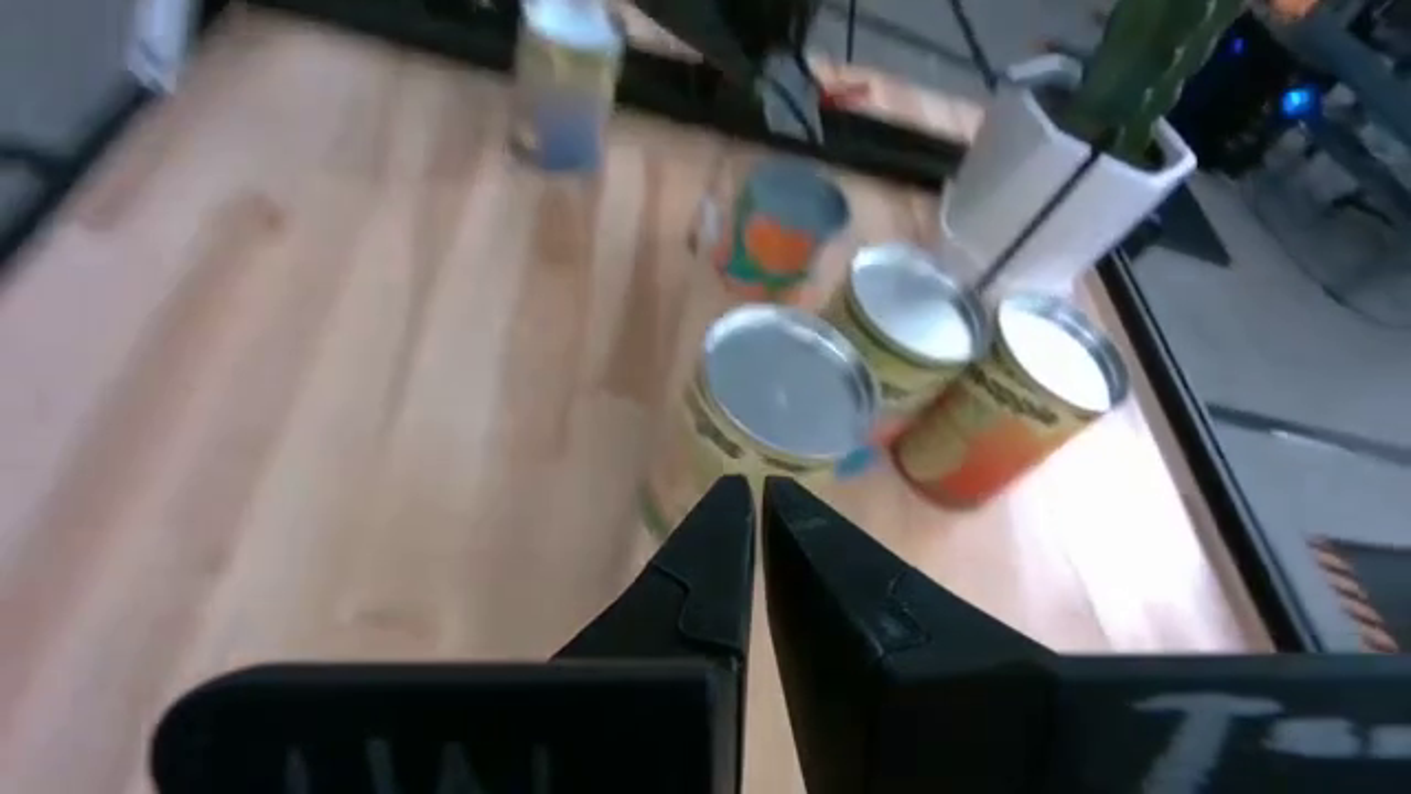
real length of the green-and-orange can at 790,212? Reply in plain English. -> In real life, the green-and-orange can at 790,212 is about 8.1cm long.
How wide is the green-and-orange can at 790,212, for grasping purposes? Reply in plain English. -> For the green-and-orange can at 790,212, the width is 5.3cm.
